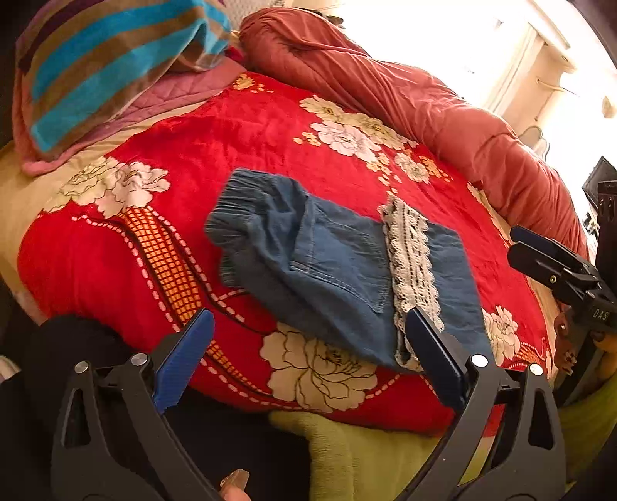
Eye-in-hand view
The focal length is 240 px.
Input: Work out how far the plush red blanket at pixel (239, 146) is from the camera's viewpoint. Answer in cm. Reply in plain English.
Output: Along the camera's viewing axis, the plush red blanket at pixel (239, 146) is 32.4 centimeters out.
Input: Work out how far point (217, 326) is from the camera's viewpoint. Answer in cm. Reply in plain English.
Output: Along the camera's viewing axis, point (217, 326) is 15.8 centimeters out.
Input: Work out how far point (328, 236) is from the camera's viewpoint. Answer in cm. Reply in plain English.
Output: Along the camera's viewing axis, point (328, 236) is 23.3 centimeters out.
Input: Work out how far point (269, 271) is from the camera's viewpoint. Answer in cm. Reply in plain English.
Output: Along the camera's viewing axis, point (269, 271) is 16.1 centimeters out.
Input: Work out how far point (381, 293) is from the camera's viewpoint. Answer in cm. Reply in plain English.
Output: Along the camera's viewing axis, point (381, 293) is 21.7 centimeters out.
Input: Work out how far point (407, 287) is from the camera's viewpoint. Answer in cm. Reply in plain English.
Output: Along the camera's viewing axis, point (407, 287) is 21.7 centimeters out.
